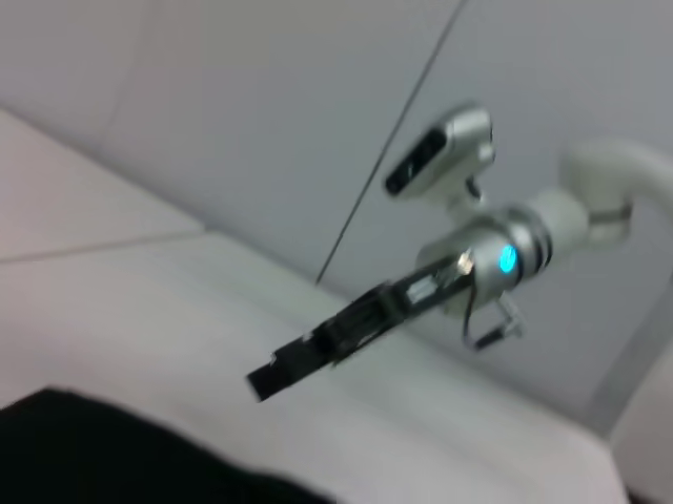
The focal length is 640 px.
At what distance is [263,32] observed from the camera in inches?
34.28

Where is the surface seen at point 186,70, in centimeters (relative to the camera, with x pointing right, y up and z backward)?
(-20.2, 26.1, -91.0)

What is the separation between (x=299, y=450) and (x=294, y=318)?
9.58 inches

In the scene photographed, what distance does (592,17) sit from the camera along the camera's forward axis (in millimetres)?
761

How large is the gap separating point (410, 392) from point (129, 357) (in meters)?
0.290

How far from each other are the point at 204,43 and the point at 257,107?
11.6 cm

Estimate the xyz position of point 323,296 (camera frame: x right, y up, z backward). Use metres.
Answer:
(-0.008, -0.051, -0.796)

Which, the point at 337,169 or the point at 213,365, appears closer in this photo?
the point at 213,365

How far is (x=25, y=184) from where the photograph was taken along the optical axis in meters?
0.706

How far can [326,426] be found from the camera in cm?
50.2

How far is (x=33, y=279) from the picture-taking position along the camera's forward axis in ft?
1.693

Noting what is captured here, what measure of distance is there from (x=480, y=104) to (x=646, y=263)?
281 millimetres

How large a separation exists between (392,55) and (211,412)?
0.552m

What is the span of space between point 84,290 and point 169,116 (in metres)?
0.454

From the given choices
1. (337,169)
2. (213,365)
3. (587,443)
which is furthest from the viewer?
(337,169)

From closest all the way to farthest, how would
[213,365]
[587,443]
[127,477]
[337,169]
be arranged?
[127,477] → [213,365] → [587,443] → [337,169]

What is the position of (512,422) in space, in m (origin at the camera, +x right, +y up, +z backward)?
(0.194, -0.178, -0.684)

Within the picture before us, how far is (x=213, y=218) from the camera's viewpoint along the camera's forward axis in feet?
3.037

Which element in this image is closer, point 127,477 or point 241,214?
point 127,477

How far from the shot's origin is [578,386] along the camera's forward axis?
83.5 cm

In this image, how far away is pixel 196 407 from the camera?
447mm

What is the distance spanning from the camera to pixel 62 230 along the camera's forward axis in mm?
633
